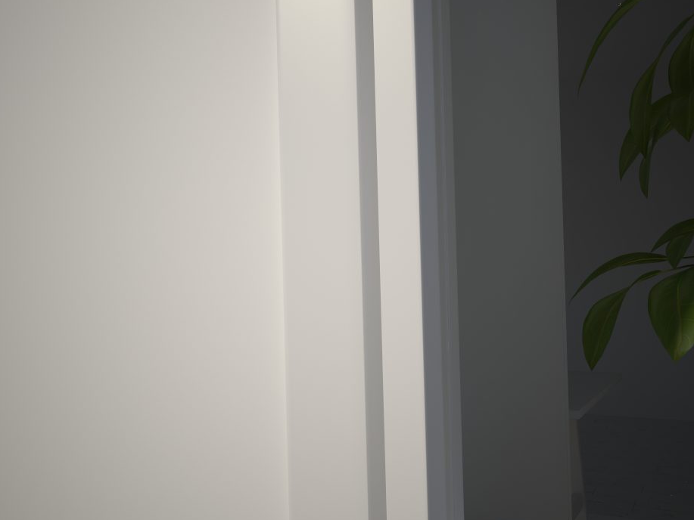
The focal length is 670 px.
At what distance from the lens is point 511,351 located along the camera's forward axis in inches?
27.7

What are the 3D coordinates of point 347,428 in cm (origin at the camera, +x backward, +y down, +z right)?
(-28, 7, 0)

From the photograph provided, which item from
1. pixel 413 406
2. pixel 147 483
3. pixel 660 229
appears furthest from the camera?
pixel 660 229

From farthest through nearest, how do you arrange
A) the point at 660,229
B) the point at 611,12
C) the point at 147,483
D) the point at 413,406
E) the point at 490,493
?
the point at 660,229 > the point at 611,12 > the point at 490,493 > the point at 147,483 > the point at 413,406

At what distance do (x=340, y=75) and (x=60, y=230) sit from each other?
200mm

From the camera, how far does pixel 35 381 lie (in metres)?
0.40

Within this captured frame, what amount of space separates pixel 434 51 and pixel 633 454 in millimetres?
4083

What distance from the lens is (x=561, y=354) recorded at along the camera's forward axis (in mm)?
903

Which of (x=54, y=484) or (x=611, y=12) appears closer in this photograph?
(x=54, y=484)

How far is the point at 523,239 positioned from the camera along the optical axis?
0.76m

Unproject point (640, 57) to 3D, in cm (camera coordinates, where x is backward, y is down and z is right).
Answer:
(-473, -143, 206)

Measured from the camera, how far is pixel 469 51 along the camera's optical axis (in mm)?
623

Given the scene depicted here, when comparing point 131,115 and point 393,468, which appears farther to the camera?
point 131,115

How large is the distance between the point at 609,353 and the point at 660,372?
36 cm

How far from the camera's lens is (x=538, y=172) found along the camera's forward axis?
83 cm

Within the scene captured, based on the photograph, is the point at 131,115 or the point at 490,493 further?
the point at 490,493

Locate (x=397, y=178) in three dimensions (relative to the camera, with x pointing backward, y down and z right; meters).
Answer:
(-0.27, -0.03, 0.02)

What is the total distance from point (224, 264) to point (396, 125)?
0.11m

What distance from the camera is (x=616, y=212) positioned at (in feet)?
16.3

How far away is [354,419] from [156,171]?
0.17 metres

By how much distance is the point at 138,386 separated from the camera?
36 cm

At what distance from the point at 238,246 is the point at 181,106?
8 cm

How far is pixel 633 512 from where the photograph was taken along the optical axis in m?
2.88
